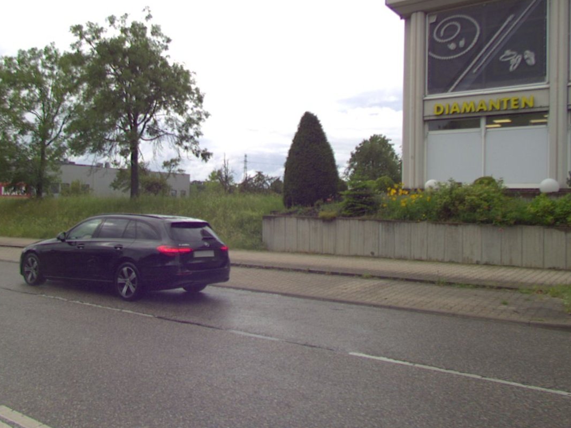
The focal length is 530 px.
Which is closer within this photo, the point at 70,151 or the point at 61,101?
the point at 70,151

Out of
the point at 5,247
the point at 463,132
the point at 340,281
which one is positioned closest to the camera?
the point at 5,247

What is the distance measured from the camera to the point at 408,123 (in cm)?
2259

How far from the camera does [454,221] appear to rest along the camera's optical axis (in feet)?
54.0

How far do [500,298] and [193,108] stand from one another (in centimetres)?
2406

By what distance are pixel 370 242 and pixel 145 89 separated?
12.8 meters

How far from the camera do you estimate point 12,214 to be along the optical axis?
32299mm

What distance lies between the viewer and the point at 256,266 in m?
8.23

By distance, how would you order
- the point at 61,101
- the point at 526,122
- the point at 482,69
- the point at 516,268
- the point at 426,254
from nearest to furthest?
the point at 516,268 < the point at 426,254 < the point at 482,69 < the point at 526,122 < the point at 61,101

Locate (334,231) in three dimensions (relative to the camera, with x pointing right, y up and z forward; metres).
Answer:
(1.57, -0.55, 18.02)

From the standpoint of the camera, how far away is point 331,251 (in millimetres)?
18092

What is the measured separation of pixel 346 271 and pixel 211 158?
14.5m

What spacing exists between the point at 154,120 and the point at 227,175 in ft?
162

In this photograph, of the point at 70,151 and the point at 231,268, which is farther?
the point at 70,151

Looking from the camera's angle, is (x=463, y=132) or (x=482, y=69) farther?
(x=463, y=132)

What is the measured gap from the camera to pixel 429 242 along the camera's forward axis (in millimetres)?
16354

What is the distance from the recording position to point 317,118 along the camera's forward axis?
2109 cm

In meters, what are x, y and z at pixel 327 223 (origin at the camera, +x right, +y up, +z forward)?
(1.32, -0.28, 17.90)

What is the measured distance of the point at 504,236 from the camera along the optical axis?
1529cm

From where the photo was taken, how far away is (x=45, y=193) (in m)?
33.3

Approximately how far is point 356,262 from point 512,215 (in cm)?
435

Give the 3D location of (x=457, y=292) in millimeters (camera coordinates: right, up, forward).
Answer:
(3172, -1424, 10550)

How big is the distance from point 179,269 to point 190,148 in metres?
18.8
